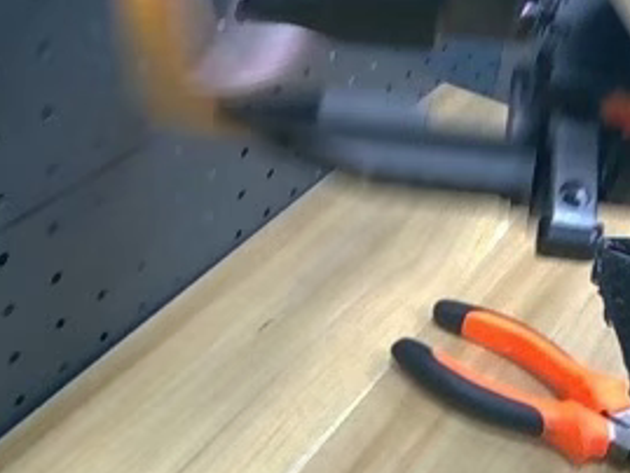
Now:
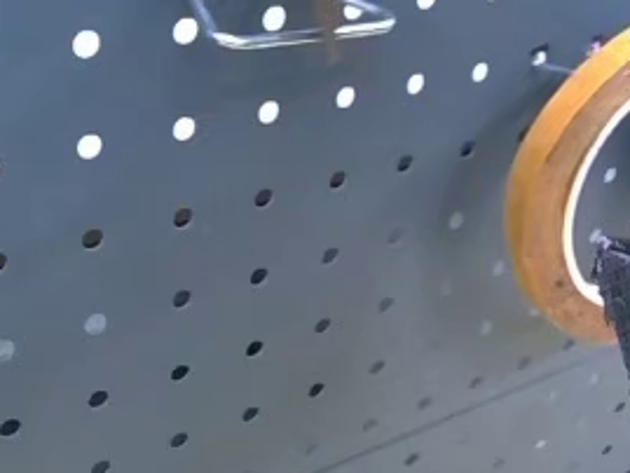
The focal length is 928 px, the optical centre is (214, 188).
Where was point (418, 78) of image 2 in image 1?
out of view
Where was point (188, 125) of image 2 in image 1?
out of view
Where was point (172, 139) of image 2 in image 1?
out of view
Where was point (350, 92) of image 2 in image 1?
out of view
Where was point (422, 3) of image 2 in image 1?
out of view
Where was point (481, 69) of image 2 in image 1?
out of view
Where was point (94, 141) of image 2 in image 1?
out of view
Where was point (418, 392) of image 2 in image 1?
out of view
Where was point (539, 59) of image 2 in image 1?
out of view
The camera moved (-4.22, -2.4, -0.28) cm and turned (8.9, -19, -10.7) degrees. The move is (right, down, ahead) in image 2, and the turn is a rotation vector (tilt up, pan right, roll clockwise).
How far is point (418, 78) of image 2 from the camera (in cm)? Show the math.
In image 1: out of view, so can't triangulate
Estimated depth ≈ 24.4 cm
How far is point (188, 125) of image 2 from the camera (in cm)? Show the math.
In image 1: out of view, so can't triangulate
Estimated depth ≈ 21.3 cm
